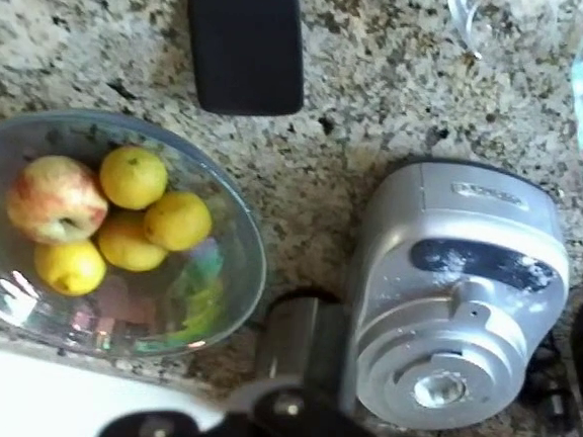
The image puts the fruit bowl at (94, 335) at a depth of 76.6 cm.
Relative to the camera, the silver appliance at (459, 264) sits at a depth of 65.2 cm.
The 3D distance between the silver appliance at (459, 264) and the fruit bowl at (94, 335) comes to 36.6 cm.
Along the camera's viewing axis, the spot at (506, 432) is 90.9 cm out.
The spot at (516, 76) appears at a camera distance of 67.5 cm.
